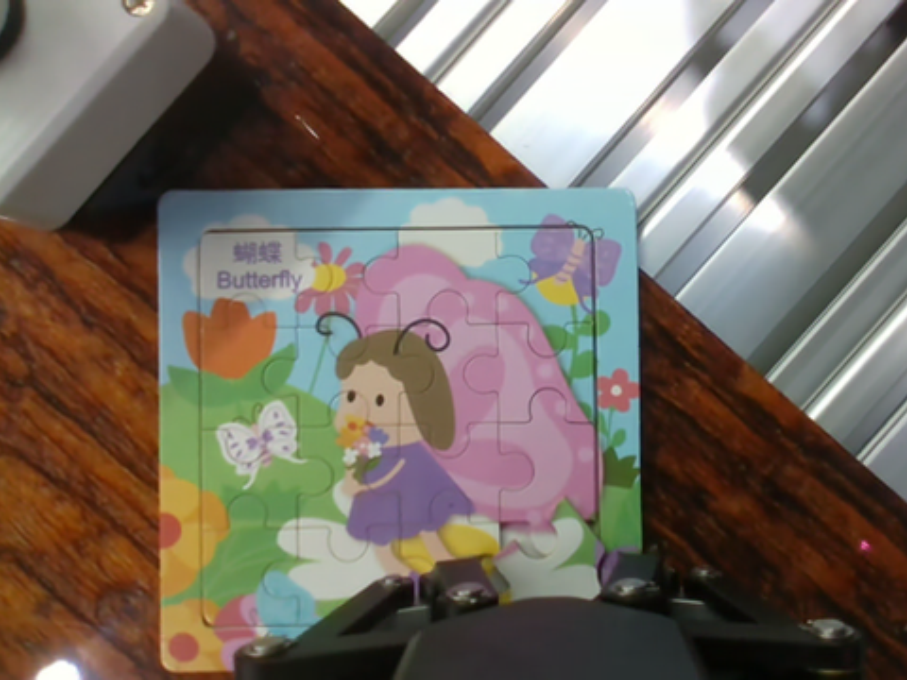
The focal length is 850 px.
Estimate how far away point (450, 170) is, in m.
0.271
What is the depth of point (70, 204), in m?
0.228
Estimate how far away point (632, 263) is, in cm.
26.8
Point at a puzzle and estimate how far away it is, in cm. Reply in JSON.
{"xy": [401, 323], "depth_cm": 26.5}
